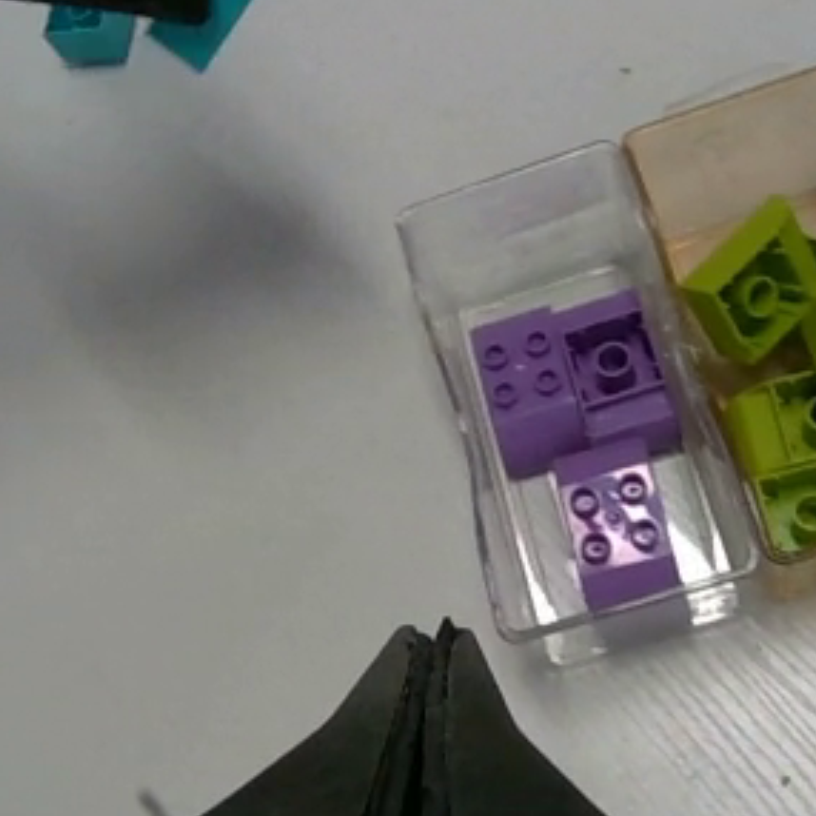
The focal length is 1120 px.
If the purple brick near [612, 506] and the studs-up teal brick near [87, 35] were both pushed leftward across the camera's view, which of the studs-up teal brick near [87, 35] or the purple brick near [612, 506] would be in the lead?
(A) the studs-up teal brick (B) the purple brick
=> (A)
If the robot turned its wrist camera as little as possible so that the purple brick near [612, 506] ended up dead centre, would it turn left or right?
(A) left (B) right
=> (B)
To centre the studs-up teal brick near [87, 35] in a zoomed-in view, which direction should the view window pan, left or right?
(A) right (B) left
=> (B)
